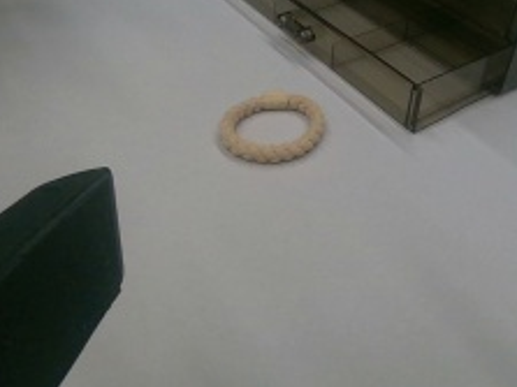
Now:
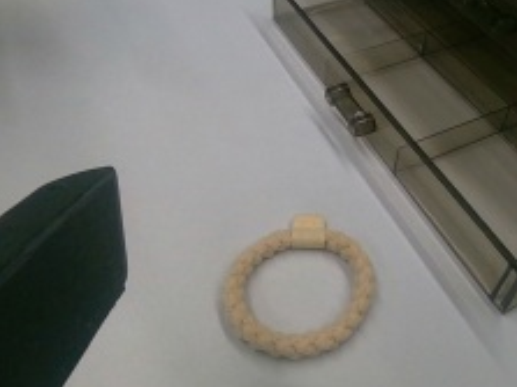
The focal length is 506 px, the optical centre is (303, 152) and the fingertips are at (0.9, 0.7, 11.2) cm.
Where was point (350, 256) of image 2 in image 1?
[305, 107]
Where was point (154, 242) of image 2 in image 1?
[161, 114]
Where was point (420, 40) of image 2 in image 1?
out of view
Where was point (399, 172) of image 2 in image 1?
[335, 67]
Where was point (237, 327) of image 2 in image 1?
[233, 147]
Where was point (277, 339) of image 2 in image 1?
[262, 148]
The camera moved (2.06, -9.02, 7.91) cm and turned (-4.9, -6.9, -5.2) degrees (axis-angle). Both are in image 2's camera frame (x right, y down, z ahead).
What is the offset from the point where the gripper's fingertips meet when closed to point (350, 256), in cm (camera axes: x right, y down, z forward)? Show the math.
Same point in image 1: (305, 107)
Lens distortion: small
Without the rotation = (305, 107) rotated by (4.9, 6.9, 5.2) degrees = (373, 66)
Parallax in y = 66 − 256 = -190 px
Pixels from centre = 66 − 152 = -86 px
Depth = (focal length × move down − pixels from centre × move ahead) / parallax = (506 × (-9.02) − (-86) × 7.91) / (-190) = (-4564.12 − (-680.26)) / (-190) = -3883.86 / (-190) = 20.4 cm
Right of the camera = (x − centre x) × depth / focal length = (350 − 303) × 20.4 / 506 = 1.9 cm
Down from the camera = (y − centre y) × depth / focal length = (256 − 152) × 20.4 / 506 = 4.2 cm
From the fingertips = (right, down, depth) − fingertips = (1.9, 4.2, 20.4) − (0.9, 0.7, 11.2) = (1.0, 3.5, 9.2) cm
Is that point where the fingertips would close? no
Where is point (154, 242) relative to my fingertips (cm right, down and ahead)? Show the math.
Same point in image 1: (161, 114)
Lens distortion: small
Without the rotation = (161, 114) rotated by (4.9, 6.9, 5.2) degrees = (230, 62)
Parallax in y = 62 − 242 = -180 px
Pixels from centre = 62 − 152 = -90 px
Depth = (focal length × move down − pixels from centre × move ahead) / parallax = (506 × (-9.02) − (-90) × 7.91) / (-180) = (-4564.12 − (-711.9)) / (-180) = -3852.22 / (-180) = 21.4 cm
Right of the camera = (x − centre x) × depth / focal length = (154 − 303) × 21.4 / 506 = -6.3 cm
Down from the camera = (y − centre y) × depth / focal length = (242 − 152) × 21.4 / 506 = 3.8 cm
From the fingertips = (right, down, depth) − fingertips = (-6.3, 3.8, 21.4) − (0.9, 0.7, 11.2) = (-7.2, 3.1, 10.2) cm
Is that point where the fingertips would close? no
